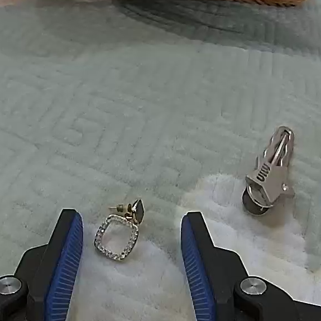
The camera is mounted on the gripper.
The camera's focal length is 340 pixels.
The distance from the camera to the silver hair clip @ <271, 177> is 14.4 cm.
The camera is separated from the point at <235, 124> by 17.1 cm.
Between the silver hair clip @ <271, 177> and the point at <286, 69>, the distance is 9.9 cm.
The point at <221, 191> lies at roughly 14.6 cm from the camera.
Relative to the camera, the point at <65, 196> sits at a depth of 13.2 cm.
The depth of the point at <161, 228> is 13.1 cm.
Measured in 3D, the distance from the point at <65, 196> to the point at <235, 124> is 9.1 cm.
